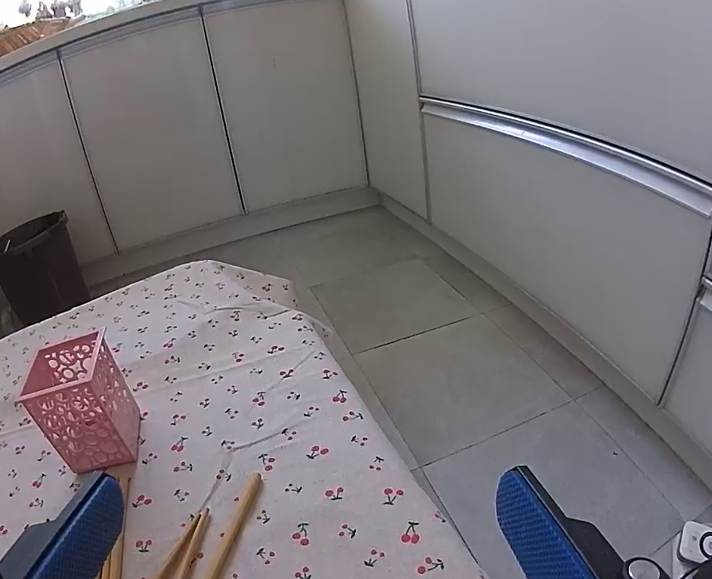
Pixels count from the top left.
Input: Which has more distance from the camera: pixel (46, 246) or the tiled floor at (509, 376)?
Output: That would be pixel (46, 246).
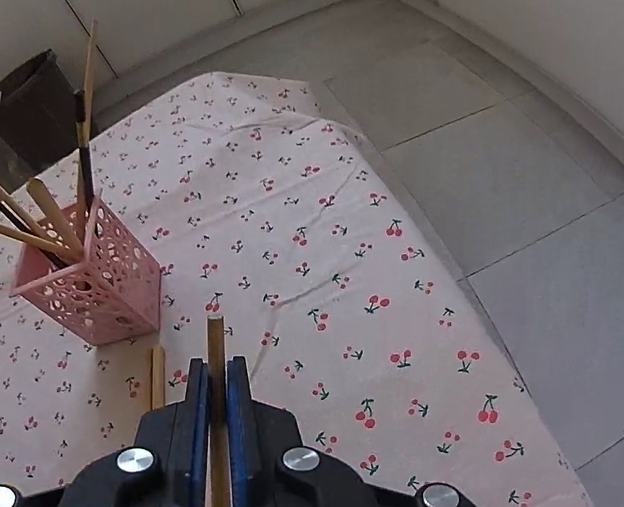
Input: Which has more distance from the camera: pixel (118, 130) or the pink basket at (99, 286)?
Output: That would be pixel (118, 130).
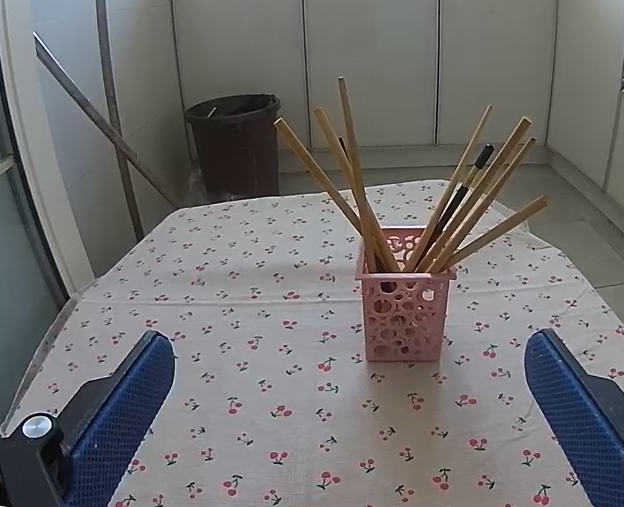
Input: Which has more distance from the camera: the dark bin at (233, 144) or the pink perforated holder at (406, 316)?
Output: That would be the dark bin.
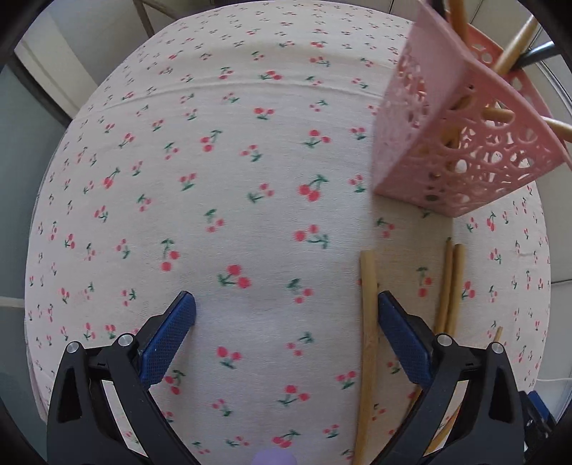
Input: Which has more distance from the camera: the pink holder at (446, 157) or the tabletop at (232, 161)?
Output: That would be the tabletop.
